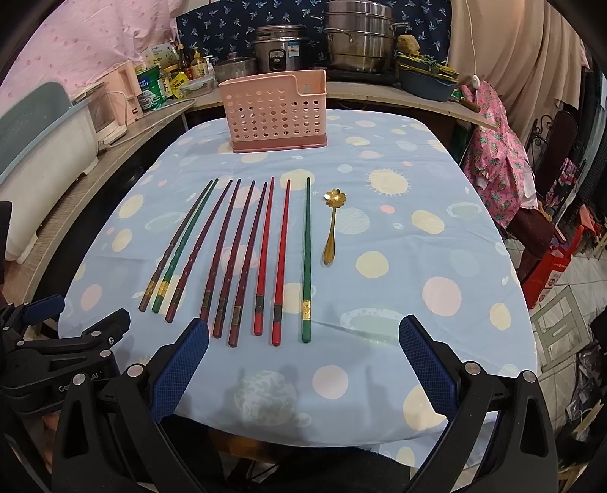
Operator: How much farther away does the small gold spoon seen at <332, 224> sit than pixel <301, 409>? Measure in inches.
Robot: 4.8 in.
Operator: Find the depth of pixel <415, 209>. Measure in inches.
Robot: 11.5 in.
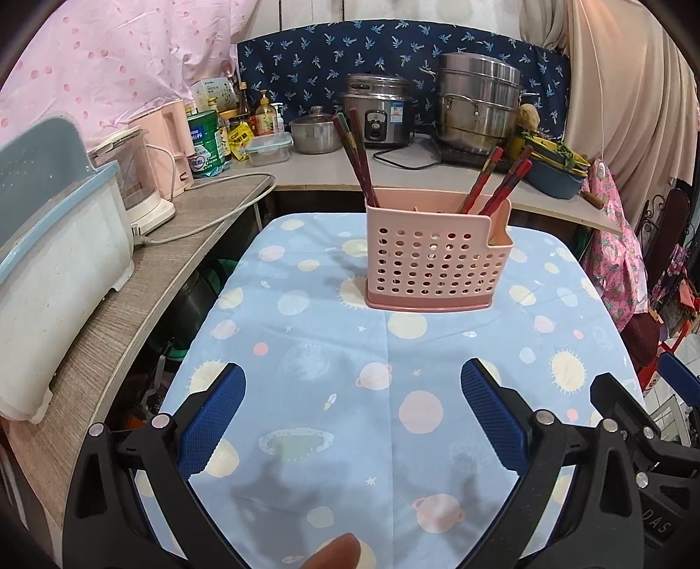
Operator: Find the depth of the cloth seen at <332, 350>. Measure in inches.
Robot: 12.3 in.
